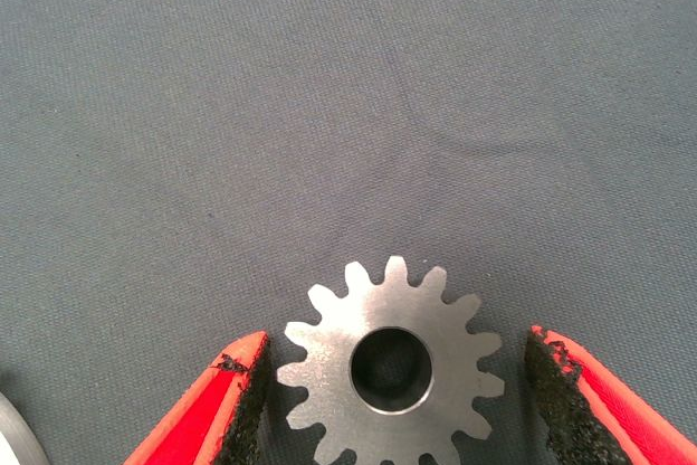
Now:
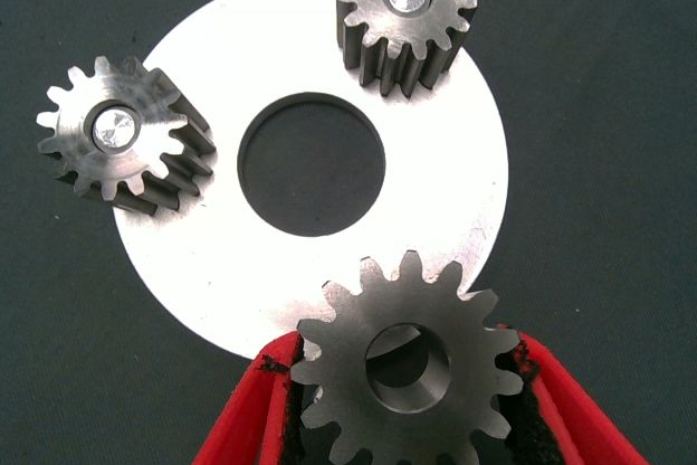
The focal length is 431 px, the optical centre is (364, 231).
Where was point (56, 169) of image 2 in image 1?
out of view
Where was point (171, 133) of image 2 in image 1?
out of view
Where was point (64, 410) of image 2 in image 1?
out of view
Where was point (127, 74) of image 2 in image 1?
out of view
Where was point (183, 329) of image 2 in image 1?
out of view
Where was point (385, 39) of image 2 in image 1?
out of view
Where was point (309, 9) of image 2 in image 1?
out of view
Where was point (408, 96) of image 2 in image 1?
out of view
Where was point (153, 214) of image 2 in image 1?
out of view
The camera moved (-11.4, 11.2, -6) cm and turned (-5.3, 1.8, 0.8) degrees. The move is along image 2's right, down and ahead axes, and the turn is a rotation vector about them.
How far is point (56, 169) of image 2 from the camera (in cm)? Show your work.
Match in image 1: out of view, so can't triangulate
Depth by eye ≈ 12.0 cm
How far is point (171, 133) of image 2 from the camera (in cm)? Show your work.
Match in image 1: out of view, so can't triangulate
Depth by eye ≈ 12.4 cm
